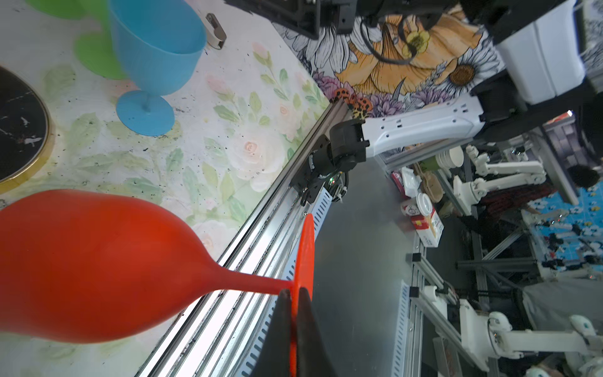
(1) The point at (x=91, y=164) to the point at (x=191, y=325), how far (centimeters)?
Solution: 23.9
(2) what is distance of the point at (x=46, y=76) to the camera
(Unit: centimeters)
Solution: 27.3
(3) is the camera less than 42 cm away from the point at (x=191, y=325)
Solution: Yes.
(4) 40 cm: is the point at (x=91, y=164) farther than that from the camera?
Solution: No.
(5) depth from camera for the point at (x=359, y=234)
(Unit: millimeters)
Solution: 570
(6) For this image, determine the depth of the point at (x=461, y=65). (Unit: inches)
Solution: 21.6
